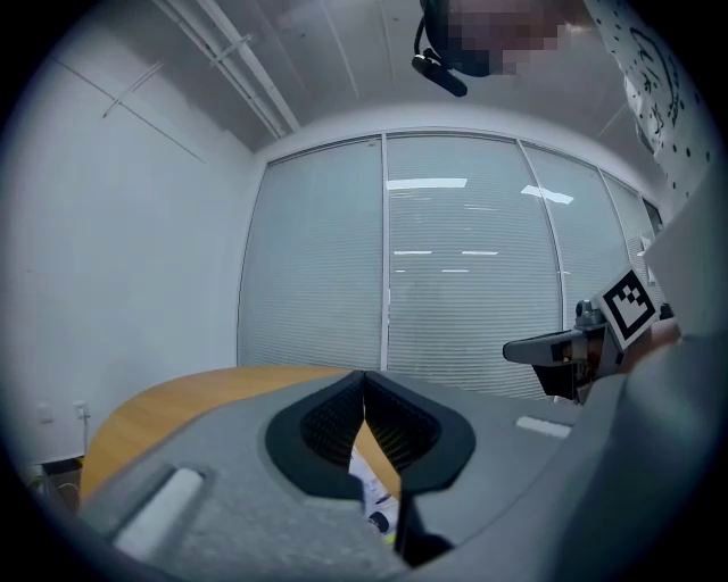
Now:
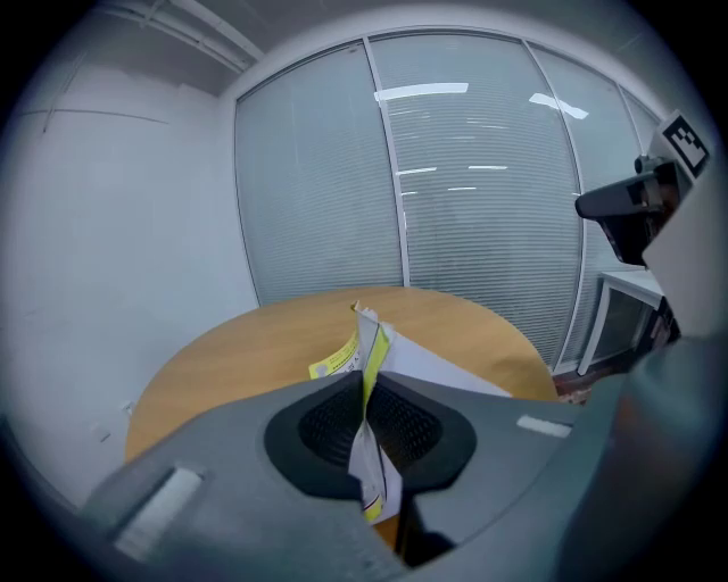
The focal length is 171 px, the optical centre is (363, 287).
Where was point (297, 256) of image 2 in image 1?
[284, 325]
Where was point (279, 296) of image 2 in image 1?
[258, 357]
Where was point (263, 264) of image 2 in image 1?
[251, 322]
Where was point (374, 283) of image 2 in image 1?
[352, 367]
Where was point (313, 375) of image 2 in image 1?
hidden
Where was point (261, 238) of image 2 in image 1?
[255, 298]
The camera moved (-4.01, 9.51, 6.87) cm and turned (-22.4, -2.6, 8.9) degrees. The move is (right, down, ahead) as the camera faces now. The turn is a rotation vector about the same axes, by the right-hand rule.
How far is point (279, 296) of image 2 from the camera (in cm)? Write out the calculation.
In image 1: (258, 357)
Lens distortion: too large to triangulate
Estimated depth ≈ 115.1 cm
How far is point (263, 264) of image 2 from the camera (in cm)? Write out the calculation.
In image 1: (251, 322)
Lens distortion: too large to triangulate
Estimated depth ≈ 111.4 cm
